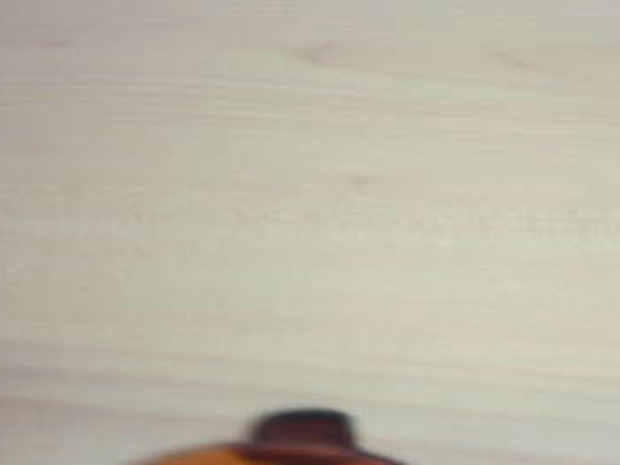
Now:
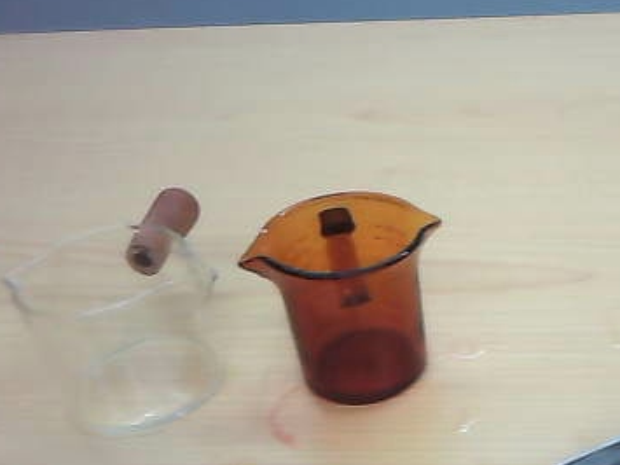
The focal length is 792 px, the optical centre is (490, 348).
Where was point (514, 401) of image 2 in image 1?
out of view
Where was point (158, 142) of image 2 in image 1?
out of view
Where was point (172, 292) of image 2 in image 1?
out of view
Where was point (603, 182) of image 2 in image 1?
out of view
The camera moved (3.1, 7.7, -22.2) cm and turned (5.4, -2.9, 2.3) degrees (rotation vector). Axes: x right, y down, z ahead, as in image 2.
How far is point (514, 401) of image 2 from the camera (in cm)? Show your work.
Match in image 1: out of view, so can't triangulate
Depth by eye: about 30.0 cm
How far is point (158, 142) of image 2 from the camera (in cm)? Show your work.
Match in image 1: out of view, so can't triangulate
Depth by eye: about 49.5 cm
